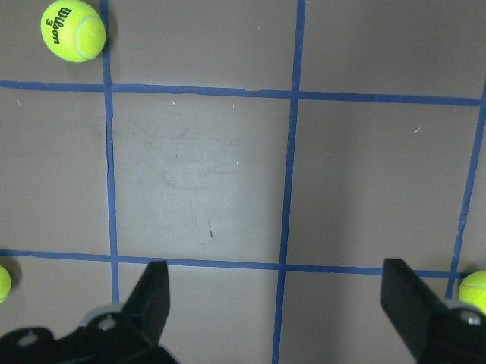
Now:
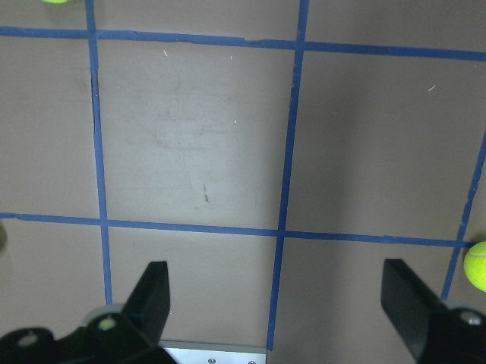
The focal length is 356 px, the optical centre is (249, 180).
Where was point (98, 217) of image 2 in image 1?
[109, 253]
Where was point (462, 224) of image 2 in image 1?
[454, 255]
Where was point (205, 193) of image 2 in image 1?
[210, 230]
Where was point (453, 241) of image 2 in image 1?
[447, 272]
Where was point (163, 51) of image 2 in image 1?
[172, 101]
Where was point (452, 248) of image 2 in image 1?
[446, 279]
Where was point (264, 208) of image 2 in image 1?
[266, 243]
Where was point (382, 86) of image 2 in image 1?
[371, 129]
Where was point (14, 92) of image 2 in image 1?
[36, 139]
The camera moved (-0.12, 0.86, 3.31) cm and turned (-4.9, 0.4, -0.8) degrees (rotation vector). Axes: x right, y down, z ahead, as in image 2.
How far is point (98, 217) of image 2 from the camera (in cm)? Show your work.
Same point in image 1: (109, 253)
Lens distortion: small
With the camera's turn undone = (109, 253) rotated by (4.9, -0.4, 0.8) degrees = (107, 220)
Disparity in x = 107 - 98 = 9 px, too small to triangulate
Depth ~ 47.5 cm
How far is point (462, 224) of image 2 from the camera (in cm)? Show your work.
Same point in image 1: (454, 255)
Lens distortion: small
With the camera's turn undone = (454, 255) rotated by (4.9, -0.4, 0.8) degrees = (447, 226)
Disparity in x = 447 - 462 = -15 px
Pixels from centre = 447 - 249 = 198 px
Depth = (focal length * move right - pixels from centre * move ahead) / disparity = (356 * (-0.12) - 198 * 3.31) / (-15) = (-42.72 - 655.38) / (-15) = -698.1 / (-15) = 46.5 cm
